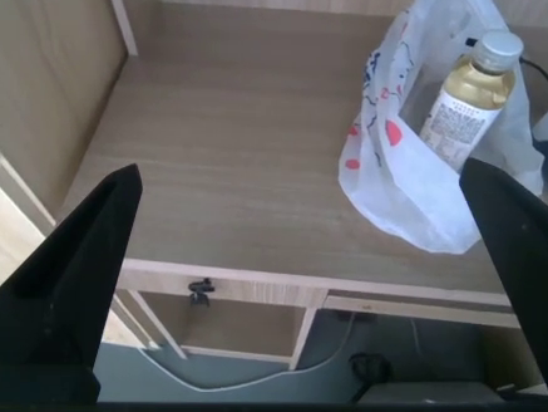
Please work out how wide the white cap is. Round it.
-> 0.04 meters
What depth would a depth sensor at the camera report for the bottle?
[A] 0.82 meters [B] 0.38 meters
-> [B] 0.38 meters
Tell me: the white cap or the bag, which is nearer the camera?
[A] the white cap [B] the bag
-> [A] the white cap
